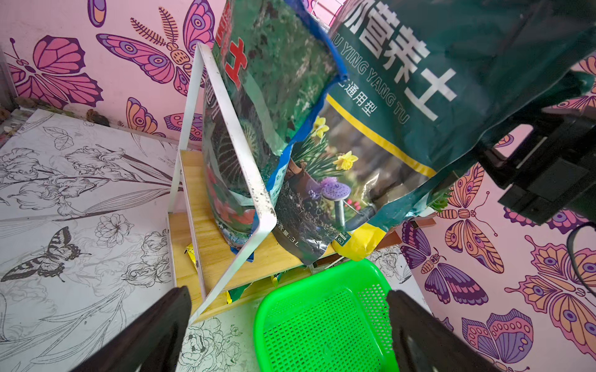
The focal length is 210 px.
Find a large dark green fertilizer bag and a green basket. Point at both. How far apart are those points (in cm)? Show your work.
Large dark green fertilizer bag: pixel (448, 65), depth: about 14.9 cm
Green basket: pixel (321, 321), depth: about 48.3 cm
Offset in the image plane: about 38.0 cm
Depth offset = 48.3 - 14.9 = 33.4 cm
Straight-line distance = sqrt(offset in the image plane^2 + depth offset^2) = sqrt(38.0^2 + 33.4^2) = 50.6 cm
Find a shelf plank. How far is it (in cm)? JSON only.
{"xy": [274, 260], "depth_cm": 28.4}
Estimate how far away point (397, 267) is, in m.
0.73
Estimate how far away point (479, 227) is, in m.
0.66
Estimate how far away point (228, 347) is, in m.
0.37
